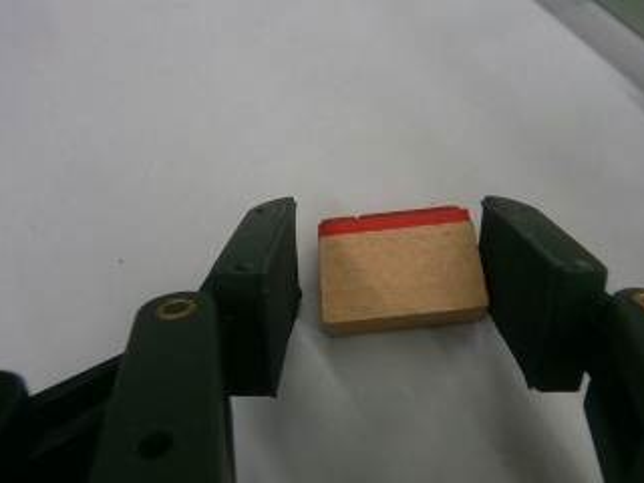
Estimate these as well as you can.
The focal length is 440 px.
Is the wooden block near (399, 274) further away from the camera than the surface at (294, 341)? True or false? false
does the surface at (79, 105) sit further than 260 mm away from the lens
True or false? false
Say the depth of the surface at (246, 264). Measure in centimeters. Depth: 7.2 cm.
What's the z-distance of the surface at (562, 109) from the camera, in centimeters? 12.0 cm, roughly.
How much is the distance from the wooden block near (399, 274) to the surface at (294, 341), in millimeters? They're about 34 mm apart.
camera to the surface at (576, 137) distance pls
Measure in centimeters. It's 11.6 cm away.
